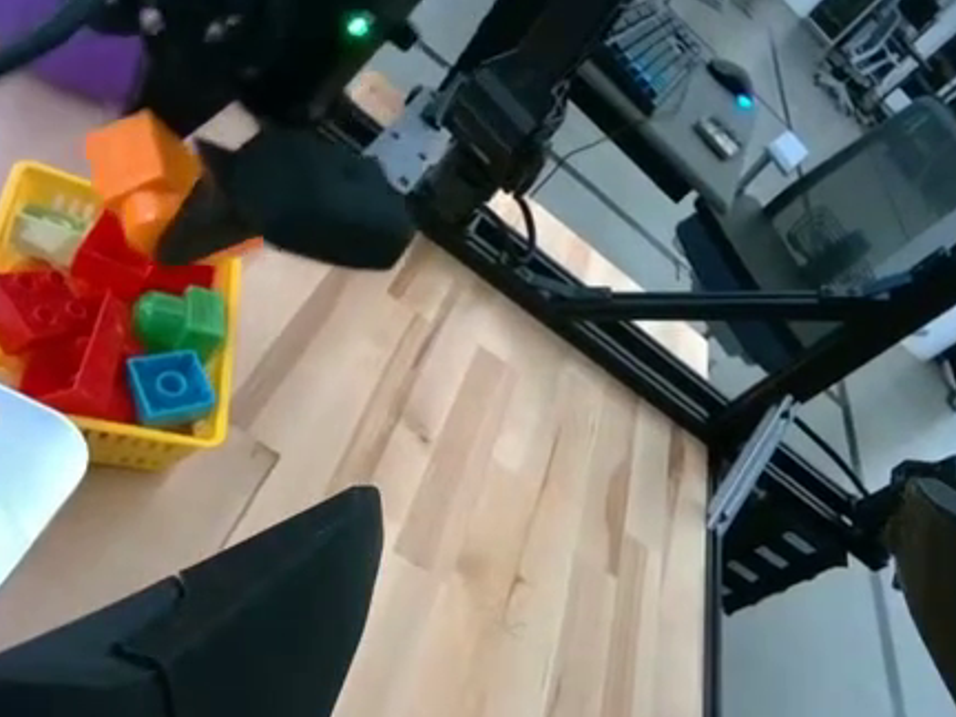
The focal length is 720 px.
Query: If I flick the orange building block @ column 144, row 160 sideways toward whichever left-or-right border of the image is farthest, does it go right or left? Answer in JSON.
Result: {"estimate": "right"}
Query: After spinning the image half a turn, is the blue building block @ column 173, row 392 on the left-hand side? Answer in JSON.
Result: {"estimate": "no"}
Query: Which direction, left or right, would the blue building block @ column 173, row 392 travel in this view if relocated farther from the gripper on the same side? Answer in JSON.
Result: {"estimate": "left"}
